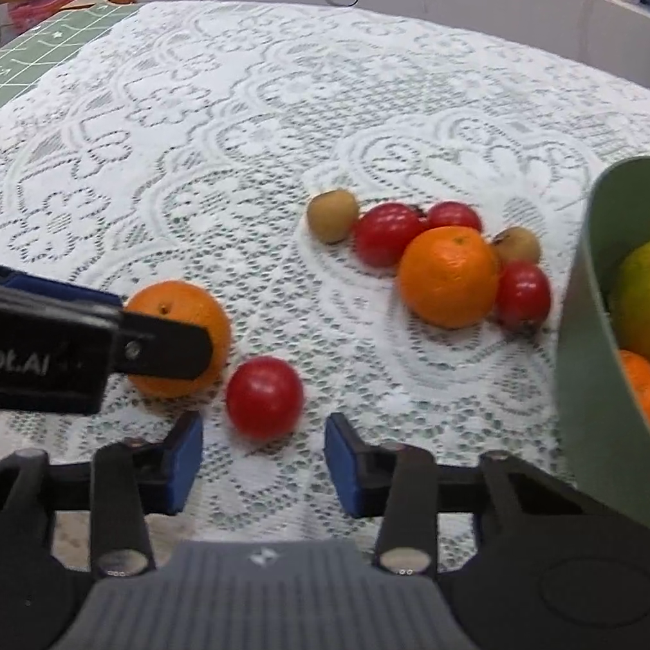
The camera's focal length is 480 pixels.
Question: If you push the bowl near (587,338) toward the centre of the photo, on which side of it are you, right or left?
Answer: right

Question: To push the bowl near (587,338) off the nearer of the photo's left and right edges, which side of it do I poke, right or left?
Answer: left

